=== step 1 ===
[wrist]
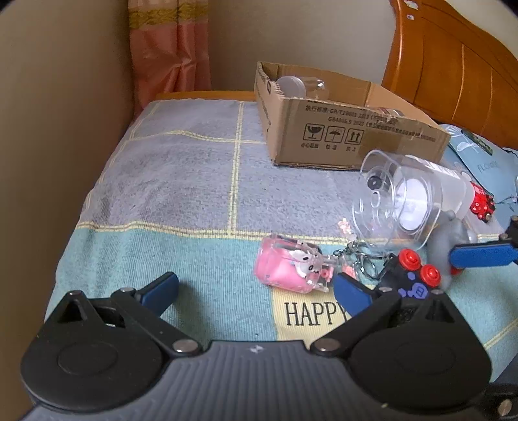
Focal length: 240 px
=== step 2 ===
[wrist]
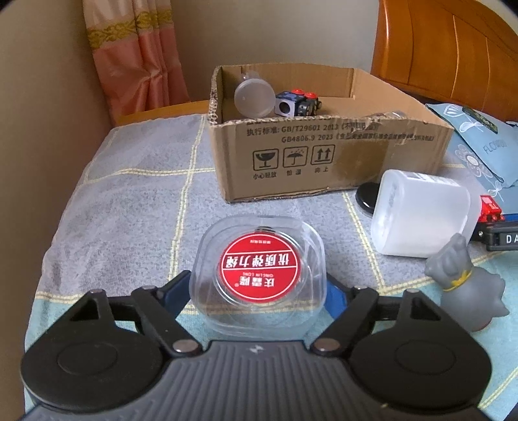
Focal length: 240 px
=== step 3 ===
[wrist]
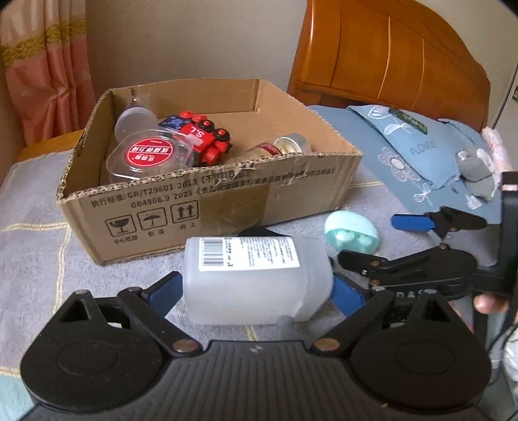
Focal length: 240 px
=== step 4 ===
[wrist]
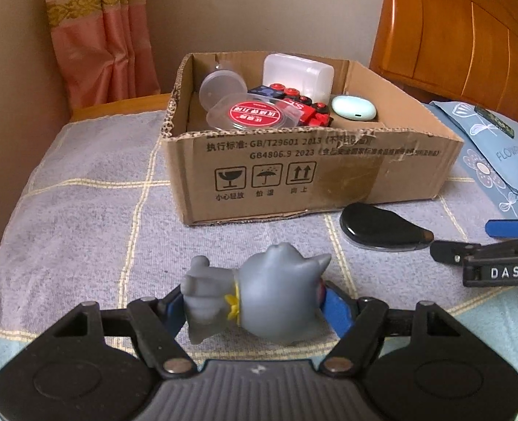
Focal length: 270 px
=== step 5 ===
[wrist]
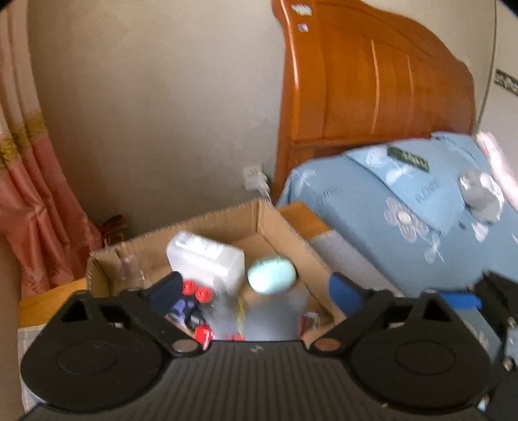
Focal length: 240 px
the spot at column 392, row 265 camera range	48.0 centimeters.
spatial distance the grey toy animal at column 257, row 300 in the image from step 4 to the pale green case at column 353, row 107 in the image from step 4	28.3 centimeters.
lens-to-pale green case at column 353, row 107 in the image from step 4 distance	31.0 centimeters.
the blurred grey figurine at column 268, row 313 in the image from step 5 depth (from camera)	26.5 centimeters.
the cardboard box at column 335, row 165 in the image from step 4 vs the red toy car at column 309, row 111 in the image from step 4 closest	The cardboard box.
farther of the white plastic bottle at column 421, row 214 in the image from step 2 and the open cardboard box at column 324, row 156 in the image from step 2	The open cardboard box.
